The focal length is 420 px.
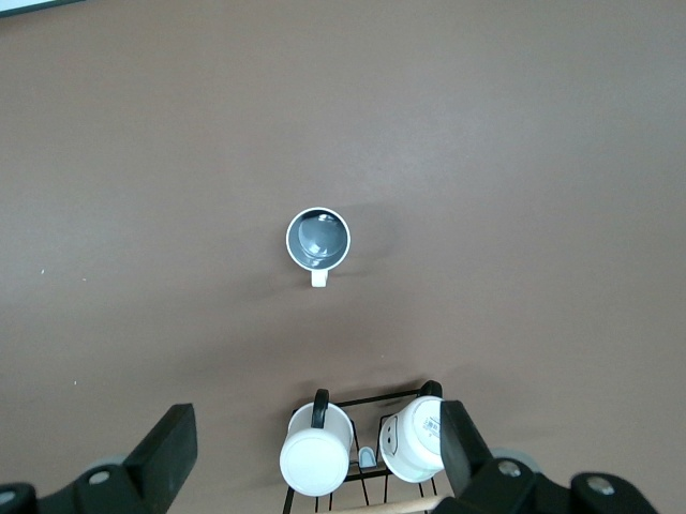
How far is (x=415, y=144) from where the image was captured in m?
0.597

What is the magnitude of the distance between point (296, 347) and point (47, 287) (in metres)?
0.397

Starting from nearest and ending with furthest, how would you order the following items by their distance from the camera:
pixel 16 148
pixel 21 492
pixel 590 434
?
pixel 21 492 → pixel 16 148 → pixel 590 434

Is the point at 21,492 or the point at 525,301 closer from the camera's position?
the point at 21,492

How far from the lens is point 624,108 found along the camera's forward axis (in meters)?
0.584

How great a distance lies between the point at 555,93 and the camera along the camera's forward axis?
58.3 cm

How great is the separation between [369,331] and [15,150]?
1.941 feet

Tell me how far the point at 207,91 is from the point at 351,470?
0.600 metres

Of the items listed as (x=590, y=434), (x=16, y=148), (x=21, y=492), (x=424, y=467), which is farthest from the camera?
(x=590, y=434)

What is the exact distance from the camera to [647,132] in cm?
58.8

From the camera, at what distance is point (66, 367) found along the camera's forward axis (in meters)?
0.655

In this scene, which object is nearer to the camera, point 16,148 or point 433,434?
point 433,434

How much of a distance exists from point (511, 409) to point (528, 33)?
1.831ft

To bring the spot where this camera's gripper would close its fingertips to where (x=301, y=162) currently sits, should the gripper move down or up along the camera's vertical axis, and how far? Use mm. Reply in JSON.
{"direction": "up", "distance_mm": 200}

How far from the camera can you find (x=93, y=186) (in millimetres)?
614

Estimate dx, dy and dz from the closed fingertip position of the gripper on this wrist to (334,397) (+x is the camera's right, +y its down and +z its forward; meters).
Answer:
(-0.006, 0.160, 0.491)

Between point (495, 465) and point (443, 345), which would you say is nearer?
point (495, 465)

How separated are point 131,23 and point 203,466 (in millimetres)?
684

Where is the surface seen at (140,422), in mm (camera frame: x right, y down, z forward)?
(-331, 265, 666)

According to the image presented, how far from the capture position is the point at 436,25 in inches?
22.55

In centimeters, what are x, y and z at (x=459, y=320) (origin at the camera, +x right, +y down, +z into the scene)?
(17.3, 9.5, 63.3)

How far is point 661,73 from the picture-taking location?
576 millimetres

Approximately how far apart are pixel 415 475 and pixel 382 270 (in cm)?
28.1

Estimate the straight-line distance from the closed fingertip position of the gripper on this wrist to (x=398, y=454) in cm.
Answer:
42.5

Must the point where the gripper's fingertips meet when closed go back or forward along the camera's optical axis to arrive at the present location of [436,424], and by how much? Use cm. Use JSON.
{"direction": "forward", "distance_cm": 35.1}

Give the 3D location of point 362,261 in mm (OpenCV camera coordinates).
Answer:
(26, 5, 623)

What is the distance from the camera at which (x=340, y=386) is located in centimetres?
65.2
